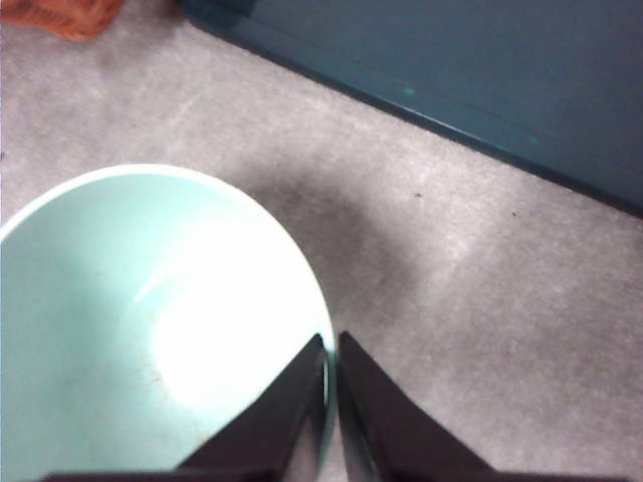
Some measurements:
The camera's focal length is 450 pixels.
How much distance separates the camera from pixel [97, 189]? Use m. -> 0.138 metres
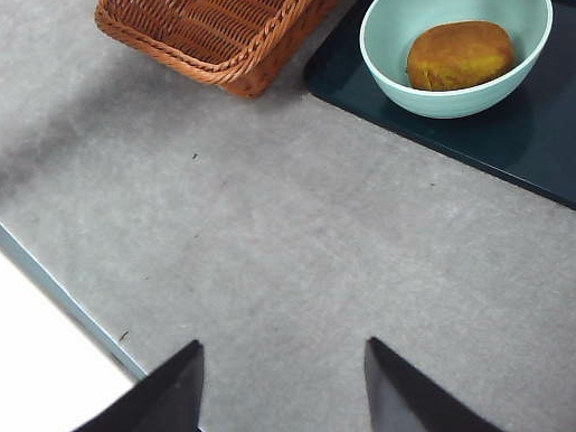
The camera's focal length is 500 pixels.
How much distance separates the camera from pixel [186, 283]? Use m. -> 0.377 metres
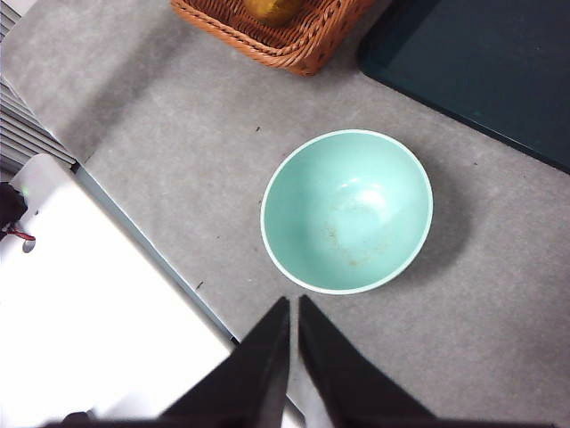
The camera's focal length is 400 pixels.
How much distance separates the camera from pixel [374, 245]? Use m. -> 0.315 metres
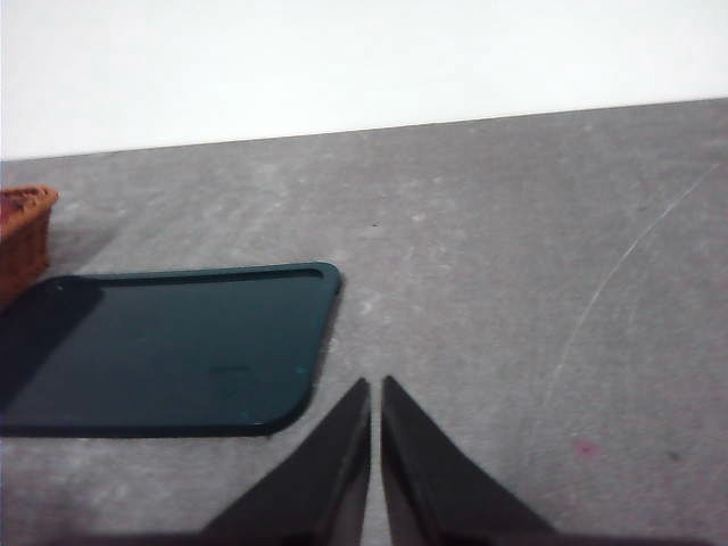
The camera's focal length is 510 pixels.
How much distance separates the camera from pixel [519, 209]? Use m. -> 0.452 metres
